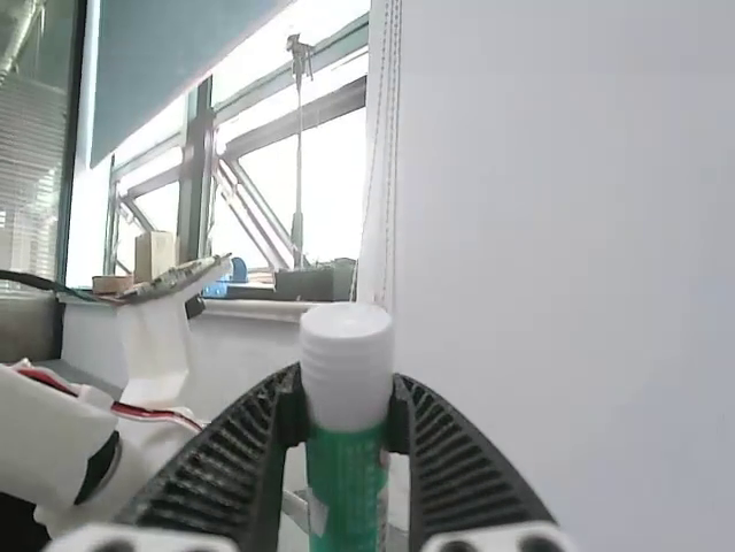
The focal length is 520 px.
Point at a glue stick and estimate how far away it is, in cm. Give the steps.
Position in the image: (346, 336)
Edges: (310, 427), (384, 427)
Apparent size = 384 - 310 = 74 px
True size ≈ 1.7 cm
Distance = focal length * true size / apparent size = 520 * 1.7 / 74 = 11.9 cm
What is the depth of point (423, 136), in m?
0.642
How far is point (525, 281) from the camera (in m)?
0.518
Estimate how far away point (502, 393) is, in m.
0.527
